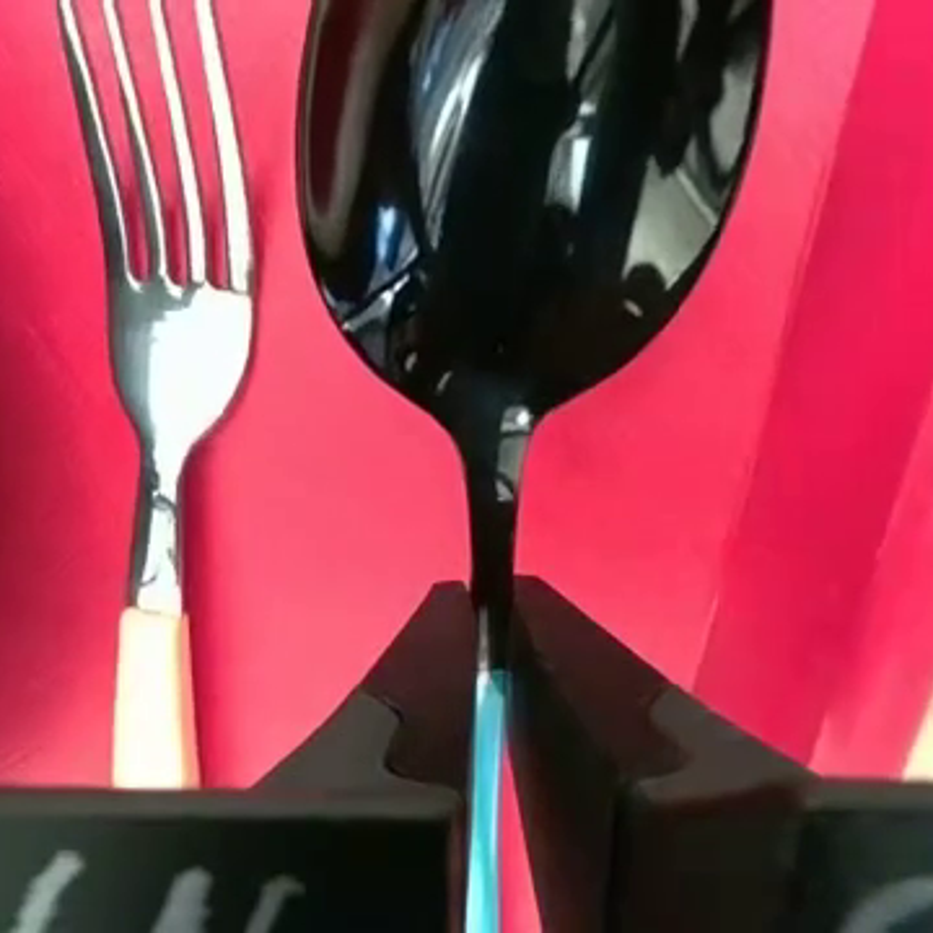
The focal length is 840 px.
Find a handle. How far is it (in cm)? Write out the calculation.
Pixel: (156, 742)
Edge pixels: (115, 699), (193, 699)
Span in the image = 193 − 115 = 78 px
Physical span ≈ 1.3 cm
Distance = focal length × physical span / span in the image = 840 × 1.3 / 78 = 14.0 cm
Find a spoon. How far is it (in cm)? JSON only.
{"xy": [524, 133], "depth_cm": 7.5}
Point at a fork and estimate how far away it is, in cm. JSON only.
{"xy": [177, 325], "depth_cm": 11.9}
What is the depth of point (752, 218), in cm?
9.8
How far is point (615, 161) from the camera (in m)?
0.08
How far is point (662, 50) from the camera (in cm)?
7.2
